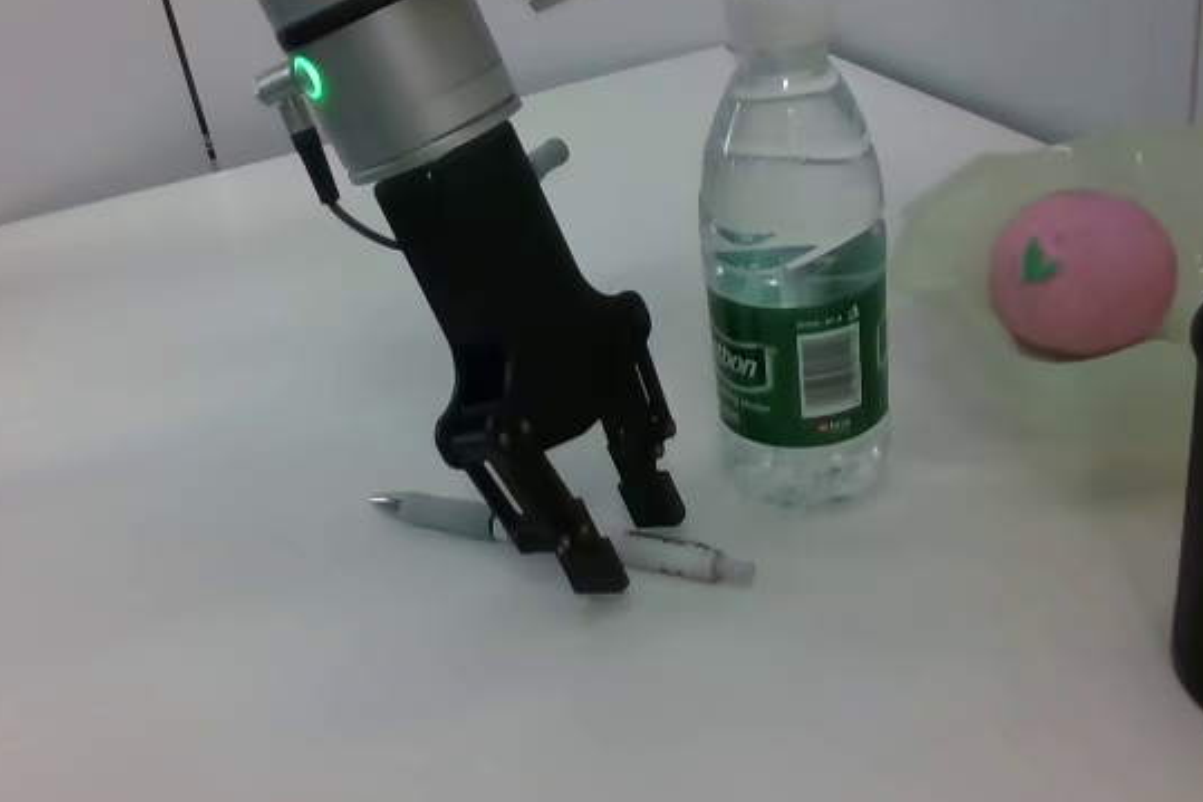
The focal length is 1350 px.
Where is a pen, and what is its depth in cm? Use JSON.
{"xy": [672, 555], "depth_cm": 46.0}
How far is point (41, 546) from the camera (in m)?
0.52
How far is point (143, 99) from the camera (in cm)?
87.5
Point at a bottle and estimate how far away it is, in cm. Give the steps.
Position in the image: (795, 253)
Edge pixels: (702, 238), (885, 233)
Span in the image = sqrt((885 - 702)^2 + (238 - 233)^2) = 183 px
Physical span: about 5.7 cm
Distance from the camera = focal length * physical span / span in the image = 1350 * 5.7 / 183 = 42.0 cm
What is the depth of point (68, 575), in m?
0.50
